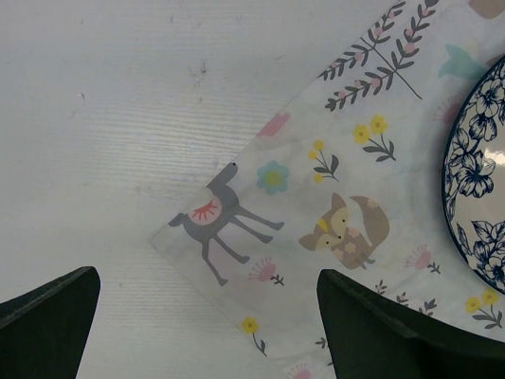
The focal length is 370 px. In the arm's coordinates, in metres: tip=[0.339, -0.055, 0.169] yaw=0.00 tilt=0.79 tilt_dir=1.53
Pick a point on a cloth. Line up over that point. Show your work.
Cloth: pixel (333, 189)
Going straight down, the gripper lands at: (208, 236)
Gap right in the picture ≈ 0.099 m
Gap up in the picture ≈ 0.038 m
Picture right, in the arm's axes = (cos(yaw), sin(yaw)) = (cos(0.00), sin(0.00)) = (1.000, 0.000)
Picture up, in the arm's axes = (-sin(yaw), cos(yaw)) = (0.000, 1.000)
Move = gap right · picture right + gap up · picture up = 0.099 · (1.000, 0.000) + 0.038 · (0.000, 1.000) = (0.099, 0.038) m
Goal = tip + move = (0.339, -0.055) + (0.099, 0.038) = (0.438, -0.017) m
Distance to move = √(0.099² + 0.038²) = 0.106 m
Already lined up (within 0.02 m)? 0.106 ≥ 0.02, so no
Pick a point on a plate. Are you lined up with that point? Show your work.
Plate: pixel (485, 166)
Going straight down, the gripper lands at: (208, 236)
Gap right in the picture ≈ 0.216 m
Gap up in the picture ≈ 0.056 m
Picture right, in the arm's axes = (cos(yaw), sin(yaw)) = (cos(0.00), sin(0.00)) = (1.000, 0.000)
Picture up, in the arm's axes = (-sin(yaw), cos(yaw)) = (0.000, 1.000)
Move = gap right · picture right + gap up · picture up = 0.216 · (1.000, 0.000) + 0.056 · (0.000, 1.000) = (0.216, 0.056) m
Goal = tip + move = (0.339, -0.055) + (0.216, 0.056) = (0.555, 0.001) m
Distance to move = √(0.216² + 0.056²) = 0.223 m
Lined up (within 0.02 m)? 0.223 ≥ 0.02, so no
